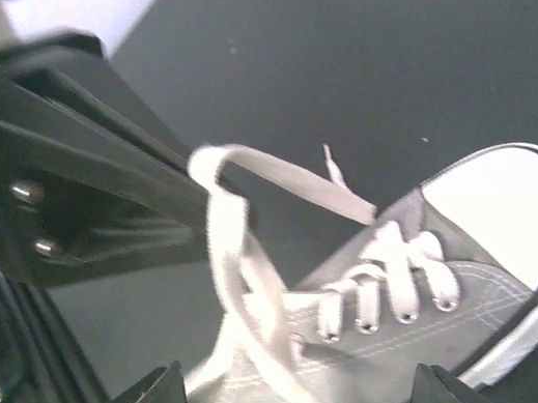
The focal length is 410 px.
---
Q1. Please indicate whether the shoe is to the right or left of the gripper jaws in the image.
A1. Right.

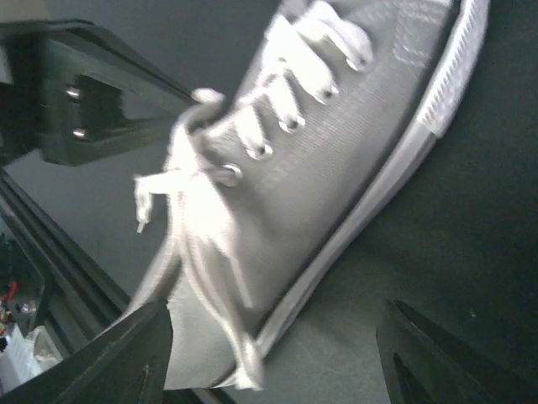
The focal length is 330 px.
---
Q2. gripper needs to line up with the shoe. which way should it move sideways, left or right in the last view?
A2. Right.

